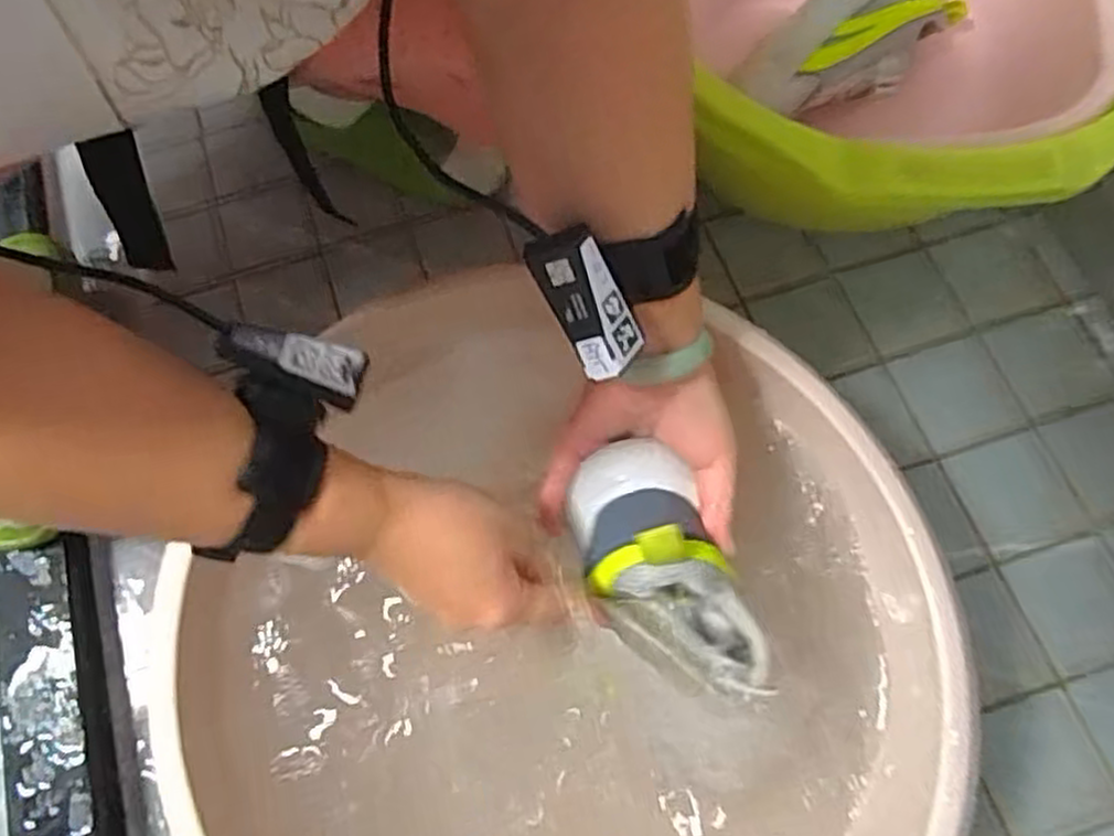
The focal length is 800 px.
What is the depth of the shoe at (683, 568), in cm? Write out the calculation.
Opposite edges: (619, 440), (732, 694)
Physical size across the view ≈ 14.8 cm
Size in the image = √((732 - 619)² + (694 - 440)²) = 278 px
Distance from the camera = focal length × physical size / size in the image = 800 × 14.8 / 278 = 42.6 cm
